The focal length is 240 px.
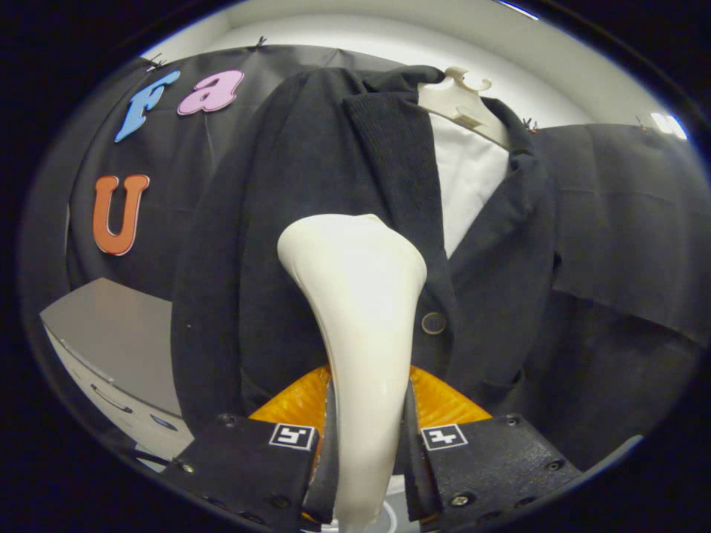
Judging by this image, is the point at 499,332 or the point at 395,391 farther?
the point at 499,332

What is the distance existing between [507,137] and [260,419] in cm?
38.0

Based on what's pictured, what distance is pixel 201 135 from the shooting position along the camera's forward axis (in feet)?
1.559

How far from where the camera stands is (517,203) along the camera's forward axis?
0.183 meters

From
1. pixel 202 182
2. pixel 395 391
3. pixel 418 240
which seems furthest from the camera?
pixel 202 182

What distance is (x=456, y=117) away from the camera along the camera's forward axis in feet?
0.651

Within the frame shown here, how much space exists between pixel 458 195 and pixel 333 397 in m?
0.209

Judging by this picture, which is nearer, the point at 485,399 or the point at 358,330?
the point at 358,330

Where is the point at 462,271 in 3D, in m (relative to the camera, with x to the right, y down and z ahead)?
(0.091, 0.005, 0.189)

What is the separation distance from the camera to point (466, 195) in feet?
0.657

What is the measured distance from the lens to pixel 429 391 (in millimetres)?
99

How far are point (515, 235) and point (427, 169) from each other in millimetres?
111

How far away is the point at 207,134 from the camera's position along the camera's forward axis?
0.479 meters

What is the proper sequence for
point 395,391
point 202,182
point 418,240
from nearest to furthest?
point 395,391, point 418,240, point 202,182

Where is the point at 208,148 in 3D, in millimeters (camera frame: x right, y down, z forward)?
(-428, -382, 495)

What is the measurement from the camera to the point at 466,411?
0.247ft

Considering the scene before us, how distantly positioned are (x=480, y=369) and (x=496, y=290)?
0.312ft

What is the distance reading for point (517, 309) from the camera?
197 mm

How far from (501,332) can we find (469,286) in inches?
2.82

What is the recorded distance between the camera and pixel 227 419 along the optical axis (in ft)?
0.200

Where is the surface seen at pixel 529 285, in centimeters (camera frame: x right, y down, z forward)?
(18.0, 2.2, 19.9)

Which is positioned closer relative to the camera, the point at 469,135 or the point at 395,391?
the point at 395,391
